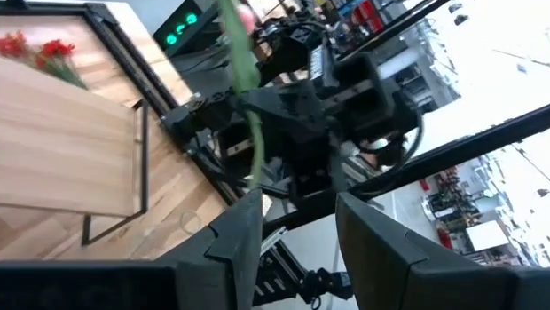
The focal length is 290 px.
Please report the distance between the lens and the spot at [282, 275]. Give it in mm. Around 864 mm
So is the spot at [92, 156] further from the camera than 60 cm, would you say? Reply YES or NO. NO
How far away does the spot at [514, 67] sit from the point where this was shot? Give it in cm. Around 379.5 cm
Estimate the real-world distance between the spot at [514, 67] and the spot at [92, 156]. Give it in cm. Around 499.3 cm
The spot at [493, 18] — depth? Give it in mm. Around 3901 mm
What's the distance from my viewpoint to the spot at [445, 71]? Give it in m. Around 4.339 m
